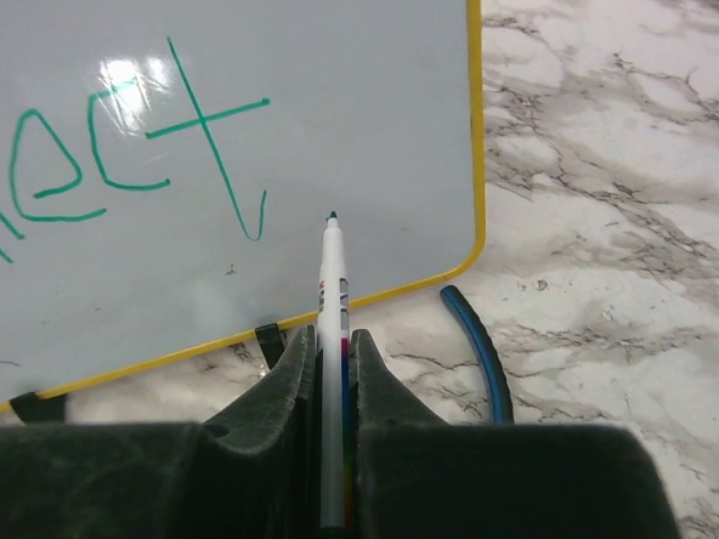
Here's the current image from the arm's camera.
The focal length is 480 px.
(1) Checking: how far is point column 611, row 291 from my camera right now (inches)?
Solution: 11.3 inches
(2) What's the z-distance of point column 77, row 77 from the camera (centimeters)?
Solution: 17.6 centimeters
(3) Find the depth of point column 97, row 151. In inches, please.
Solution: 7.6 inches
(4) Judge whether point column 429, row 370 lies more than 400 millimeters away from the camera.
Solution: no
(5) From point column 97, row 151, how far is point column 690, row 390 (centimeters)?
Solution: 32.0 centimeters
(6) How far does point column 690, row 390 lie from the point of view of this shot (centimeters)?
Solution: 26.0 centimeters
